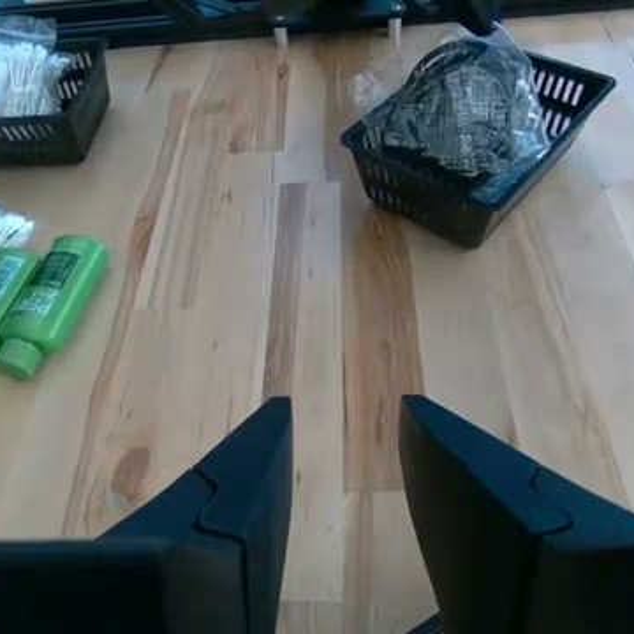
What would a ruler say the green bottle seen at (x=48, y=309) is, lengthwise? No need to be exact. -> 98 millimeters
